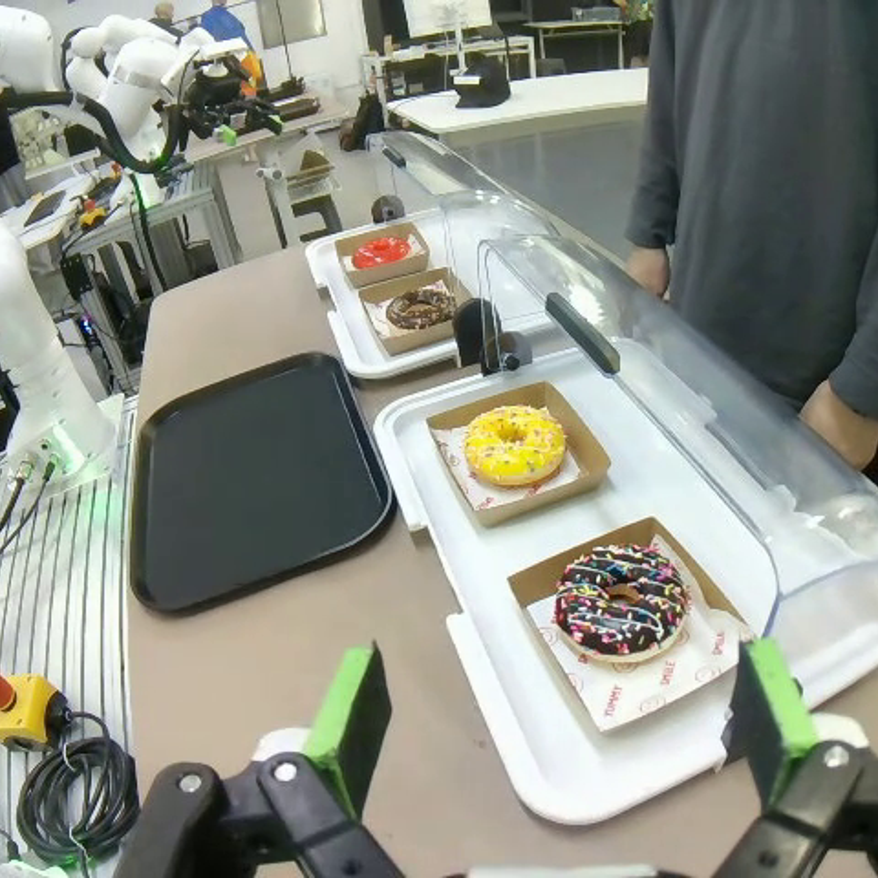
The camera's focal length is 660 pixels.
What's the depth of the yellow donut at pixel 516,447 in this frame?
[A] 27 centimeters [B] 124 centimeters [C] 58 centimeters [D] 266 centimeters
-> C
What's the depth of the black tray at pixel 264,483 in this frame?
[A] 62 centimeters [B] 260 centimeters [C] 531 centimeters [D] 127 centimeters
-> A
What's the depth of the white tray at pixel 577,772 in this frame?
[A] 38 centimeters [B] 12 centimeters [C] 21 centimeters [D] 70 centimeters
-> A
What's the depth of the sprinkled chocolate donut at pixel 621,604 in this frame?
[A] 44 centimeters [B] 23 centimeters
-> A
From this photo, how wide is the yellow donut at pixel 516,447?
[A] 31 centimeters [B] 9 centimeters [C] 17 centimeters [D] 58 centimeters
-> B
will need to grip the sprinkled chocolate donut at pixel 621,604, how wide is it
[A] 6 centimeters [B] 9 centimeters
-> B
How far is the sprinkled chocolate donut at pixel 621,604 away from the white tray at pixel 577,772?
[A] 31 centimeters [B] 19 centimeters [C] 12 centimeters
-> C
